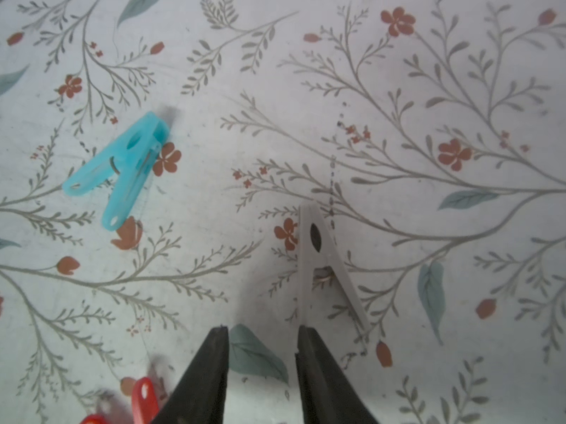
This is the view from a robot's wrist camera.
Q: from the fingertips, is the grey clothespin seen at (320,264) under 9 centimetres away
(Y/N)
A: Y
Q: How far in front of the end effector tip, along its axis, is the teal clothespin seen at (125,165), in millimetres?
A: Roughly 46 millimetres ahead of the tips.
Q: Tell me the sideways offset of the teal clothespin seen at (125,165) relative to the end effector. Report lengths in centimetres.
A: Should be 6.5 centimetres to the left.
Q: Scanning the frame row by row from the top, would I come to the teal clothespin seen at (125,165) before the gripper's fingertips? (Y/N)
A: Y.
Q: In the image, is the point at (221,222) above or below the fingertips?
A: In the image, the point at (221,222) is above the fingertips.
